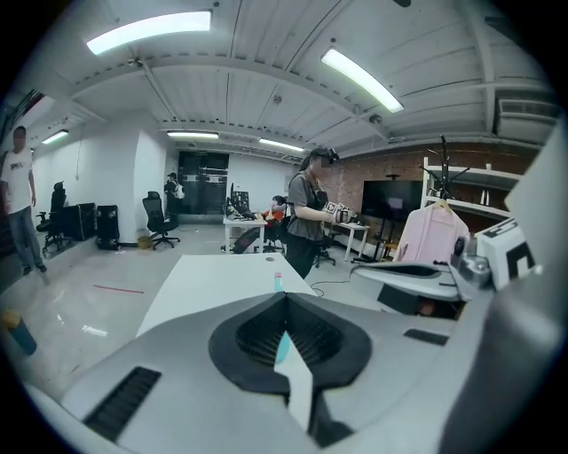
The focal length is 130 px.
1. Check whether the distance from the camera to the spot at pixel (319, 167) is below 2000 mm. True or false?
True.
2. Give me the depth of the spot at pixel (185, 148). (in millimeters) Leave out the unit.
3254
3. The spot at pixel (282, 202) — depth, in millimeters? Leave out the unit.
2285
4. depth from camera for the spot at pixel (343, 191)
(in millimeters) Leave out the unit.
3238
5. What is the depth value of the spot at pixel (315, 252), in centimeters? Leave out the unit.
117.6
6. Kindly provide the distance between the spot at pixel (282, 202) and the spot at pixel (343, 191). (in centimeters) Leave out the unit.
189.9
